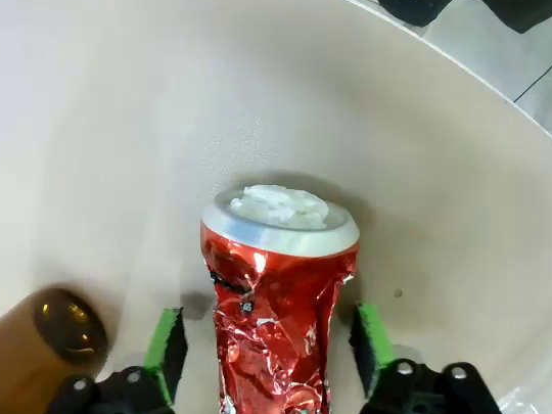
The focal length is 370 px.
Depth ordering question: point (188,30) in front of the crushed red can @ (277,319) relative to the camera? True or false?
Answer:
False
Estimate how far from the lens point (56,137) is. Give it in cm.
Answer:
Looks like 14.4 cm.
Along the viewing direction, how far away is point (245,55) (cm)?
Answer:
Approximately 13.3 cm.
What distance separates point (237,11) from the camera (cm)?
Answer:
Roughly 12.9 cm from the viewpoint.
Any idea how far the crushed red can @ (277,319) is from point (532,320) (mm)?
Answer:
About 144 mm apart.
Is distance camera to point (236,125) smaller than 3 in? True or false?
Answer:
False
